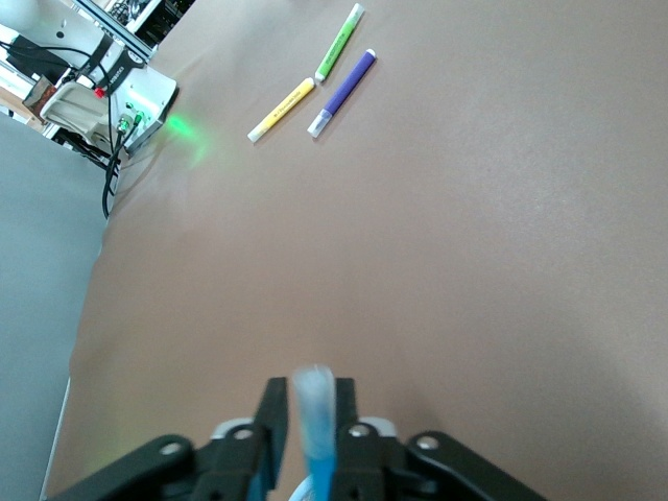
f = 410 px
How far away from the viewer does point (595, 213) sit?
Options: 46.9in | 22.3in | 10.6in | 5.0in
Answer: 10.6in
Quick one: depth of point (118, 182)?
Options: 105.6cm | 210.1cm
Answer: 105.6cm
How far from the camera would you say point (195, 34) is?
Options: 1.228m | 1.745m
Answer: 1.228m
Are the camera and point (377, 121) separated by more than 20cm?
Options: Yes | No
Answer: Yes
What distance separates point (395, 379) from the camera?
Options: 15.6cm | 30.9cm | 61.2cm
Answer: 30.9cm
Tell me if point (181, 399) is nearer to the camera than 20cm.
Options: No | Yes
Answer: No
